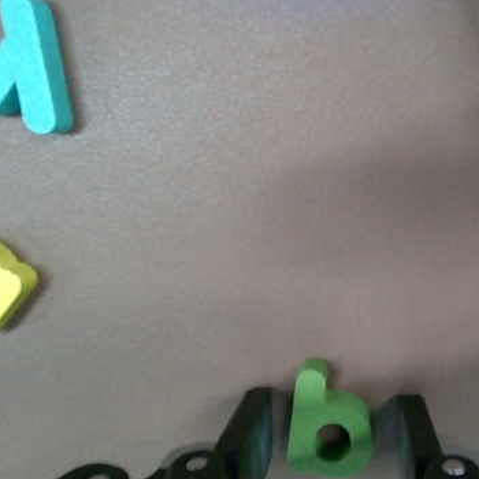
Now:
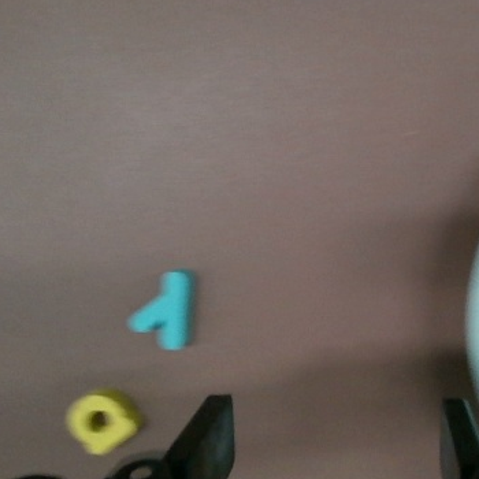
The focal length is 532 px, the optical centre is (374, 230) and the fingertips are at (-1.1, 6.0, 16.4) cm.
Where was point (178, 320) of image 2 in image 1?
[42, 81]
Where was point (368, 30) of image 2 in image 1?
out of view
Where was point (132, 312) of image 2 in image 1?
out of view
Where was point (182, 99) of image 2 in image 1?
out of view
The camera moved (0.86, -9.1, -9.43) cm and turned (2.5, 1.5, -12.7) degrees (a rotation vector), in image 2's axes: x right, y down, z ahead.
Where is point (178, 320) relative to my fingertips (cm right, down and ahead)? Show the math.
Same point in image 1: (42, 81)
Lens distortion: small
Without the rotation = (42, 81) rotated by (-2.5, -1.5, 12.7) degrees = (66, 33)
Disparity in y = 33 - 320 = -287 px
Pixels from centre = 33 - 230 = -197 px
Depth = (focal length * move down - pixels from centre * move ahead) / disparity = (532 * (-9.1) - (-197) * (-9.43)) / (-287) = (-4841.2 - 1857.71) / (-287) = -6698.91 / (-287) = 23.3 cm
Right of the camera = (x - centre x) * depth / focal length = (178 - 374) * 23.3 / 532 = -8.6 cm
Down from the camera = (y - centre y) * depth / focal length = (320 - 230) * 23.3 / 532 = 3.9 cm
From the fingertips = (right, down, depth) - fingertips = (-8.6, 3.9, 23.3) - (-1.1, 6.0, 16.4) = (-7.5, -2.1, 6.9) cm
If I closed now, would that point be between the fingertips? no
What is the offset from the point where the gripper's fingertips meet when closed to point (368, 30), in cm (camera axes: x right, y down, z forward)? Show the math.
Same point in image 1: out of view, so can't triangulate
Depth by eye ≈ 21.9 cm
Right of the camera = (x - centre x) * depth / focal length = (368 - 374) * 21.9 / 532 = -0.2 cm
Down from the camera = (y - centre y) * depth / focal length = (30 - 230) * 21.9 / 532 = -8.2 cm
From the fingertips = (right, down, depth) - fingertips = (-0.2, -8.2, 21.9) - (-1.1, 6.0, 16.4) = (0.9, -14.2, 5.5) cm
If I closed now, would that point be between the fingertips? no
